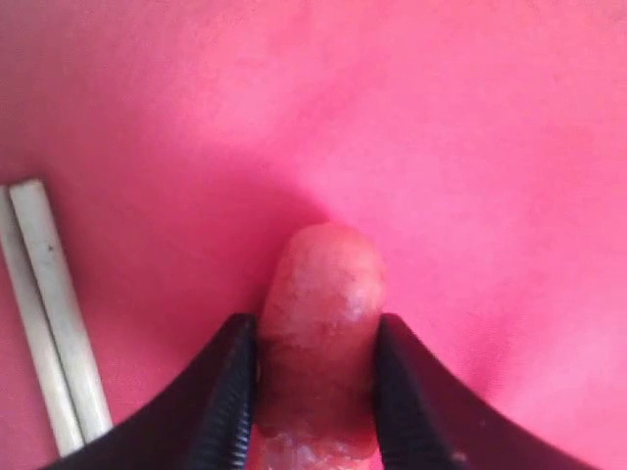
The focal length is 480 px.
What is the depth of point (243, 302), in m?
0.124
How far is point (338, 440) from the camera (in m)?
0.067
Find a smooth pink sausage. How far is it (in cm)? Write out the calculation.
Pixel: (318, 322)
Endpoints: (259, 344), (373, 350)
Span in pixels = sqrt((373 - 259)**2 + (350 - 344)**2) = 114 px
Physical span ~ 2.5 cm
Depth = focal length * physical span / span in pixels = 480 * 2.5 / 114 = 10.5 cm
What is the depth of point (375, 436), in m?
0.069
